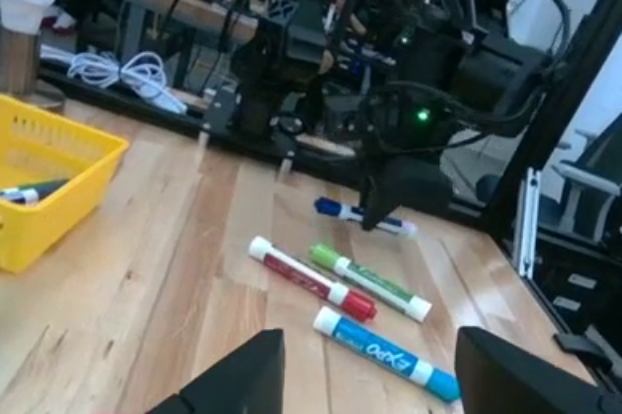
shift to point the gripper at the blue marker at 386,354:
3.1 centimeters right, 13.6 centimeters down
the blue marker at 386,354 along-axis offset from the fingertips:
23.7 centimeters
